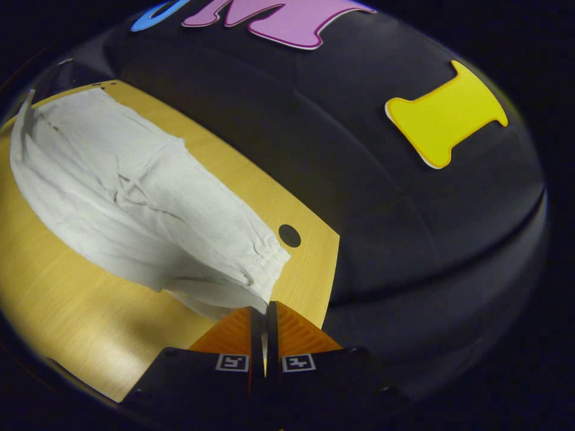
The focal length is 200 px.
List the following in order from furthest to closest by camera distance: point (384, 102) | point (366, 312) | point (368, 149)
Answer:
point (366, 312) → point (368, 149) → point (384, 102)

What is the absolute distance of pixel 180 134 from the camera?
13.63 inches

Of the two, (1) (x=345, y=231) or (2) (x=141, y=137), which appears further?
(1) (x=345, y=231)

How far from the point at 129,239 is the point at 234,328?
17.7cm

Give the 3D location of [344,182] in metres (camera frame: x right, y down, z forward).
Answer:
(0.124, -0.081, 0.395)

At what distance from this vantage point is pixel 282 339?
80mm

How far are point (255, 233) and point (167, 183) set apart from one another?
0.560 feet

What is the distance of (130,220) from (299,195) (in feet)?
1.25

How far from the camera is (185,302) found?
17.4 centimetres

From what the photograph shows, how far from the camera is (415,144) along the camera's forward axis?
26.2cm

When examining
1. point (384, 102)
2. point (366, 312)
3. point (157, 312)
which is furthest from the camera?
point (366, 312)

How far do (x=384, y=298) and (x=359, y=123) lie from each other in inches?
20.37

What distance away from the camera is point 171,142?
0.30m

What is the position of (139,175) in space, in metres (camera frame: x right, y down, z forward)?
(-0.220, -0.071, 0.219)

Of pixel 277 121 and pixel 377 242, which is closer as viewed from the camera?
pixel 277 121

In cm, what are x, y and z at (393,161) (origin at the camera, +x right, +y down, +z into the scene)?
(20.8, -11.7, 31.8)

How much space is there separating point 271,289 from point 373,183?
0.30 m

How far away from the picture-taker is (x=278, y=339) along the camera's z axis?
0.265ft

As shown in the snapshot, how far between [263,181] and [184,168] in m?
0.19

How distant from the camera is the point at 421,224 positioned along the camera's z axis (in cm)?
38.1

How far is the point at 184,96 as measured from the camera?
1.106ft

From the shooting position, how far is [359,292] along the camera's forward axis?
545mm

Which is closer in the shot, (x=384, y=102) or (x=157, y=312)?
(x=157, y=312)
